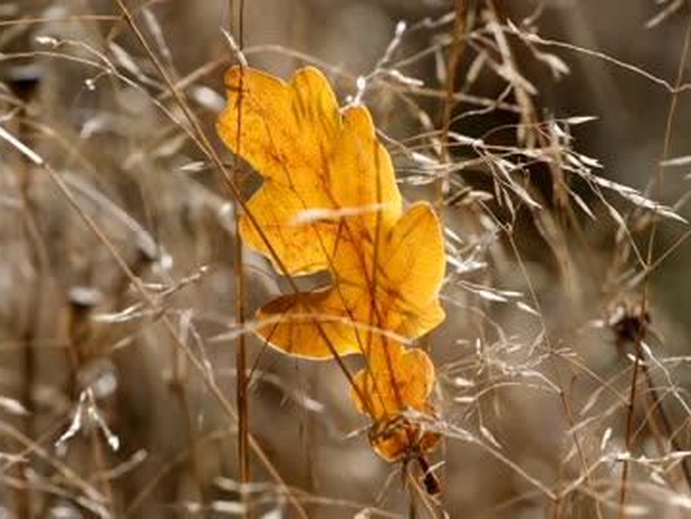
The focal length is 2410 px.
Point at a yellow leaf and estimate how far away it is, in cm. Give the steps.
Position in the image: (340, 241)
Edges: (267, 75), (421, 452)
Apparent size = sqrt((421 - 267)**2 + (452 - 75)**2) = 407 px
Real size ~ 9.1 cm
Distance = focal length * real size / apparent size = 2410 * 9.1 / 407 = 53.9 cm
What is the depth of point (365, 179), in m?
0.533
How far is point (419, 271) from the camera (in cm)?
53.3
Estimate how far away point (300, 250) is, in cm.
55.2
